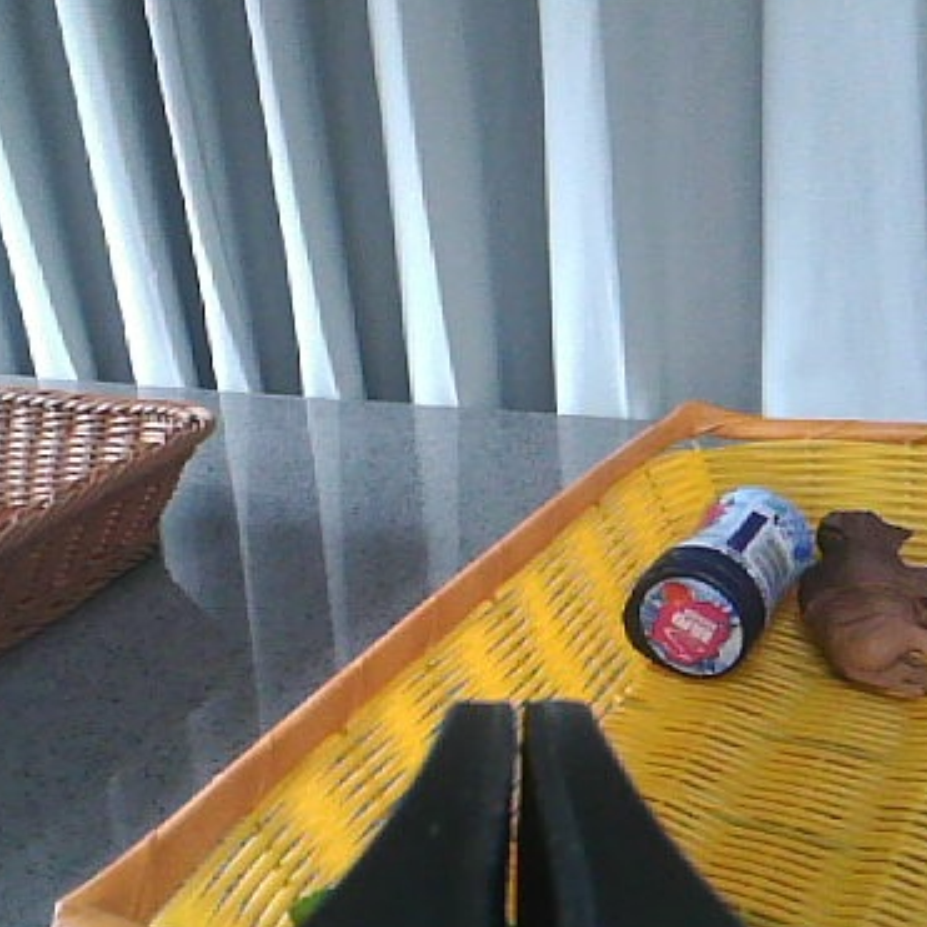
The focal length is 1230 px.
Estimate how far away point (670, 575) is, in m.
0.449
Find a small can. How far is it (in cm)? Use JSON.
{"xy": [700, 608], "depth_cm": 44.6}
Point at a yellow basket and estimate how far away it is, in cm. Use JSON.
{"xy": [865, 825], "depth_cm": 38.5}
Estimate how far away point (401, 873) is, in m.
0.081
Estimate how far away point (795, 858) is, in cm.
37.1
